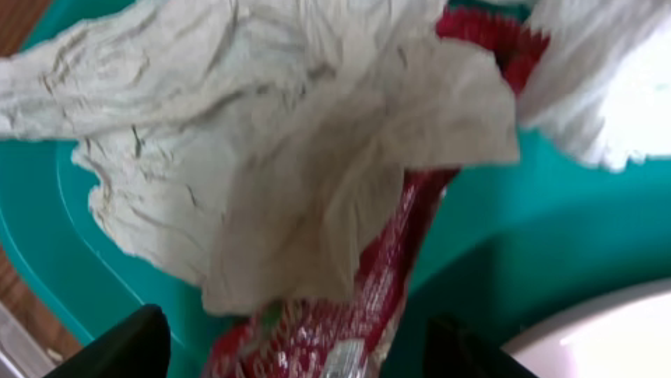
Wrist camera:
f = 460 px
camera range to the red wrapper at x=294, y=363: 9cm
